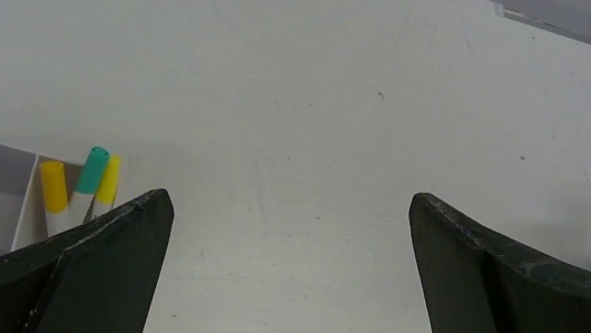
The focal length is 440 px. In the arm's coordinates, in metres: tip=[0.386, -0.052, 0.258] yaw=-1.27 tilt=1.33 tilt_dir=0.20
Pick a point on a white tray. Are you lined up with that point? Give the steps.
White tray: pixel (1, 158)
Where the gripper would land if lowered straight down: (181, 285)
Gap right in the picture: about -0.126 m
Gap up in the picture: about 0.058 m
Picture right, in the arm's axes = (cos(yaw), sin(yaw)) = (cos(-1.27), sin(-1.27)) = (0.296, -0.955)
Picture up, in the arm's axes = (-sin(yaw), cos(yaw)) = (0.955, 0.296)
Move = gap right * picture right + gap up * picture up = -0.126 * (0.296, -0.955) + 0.058 * (0.955, 0.296) = (0.018, 0.137) m
New position = tip + move = (0.386, -0.052) + (0.018, 0.137) = (0.404, 0.085) m
Length of the move = sqrt(0.018^2 + 0.137^2) = 0.138 m
Lined up (within 0.02 m)? 0.138 >= 0.02, so no
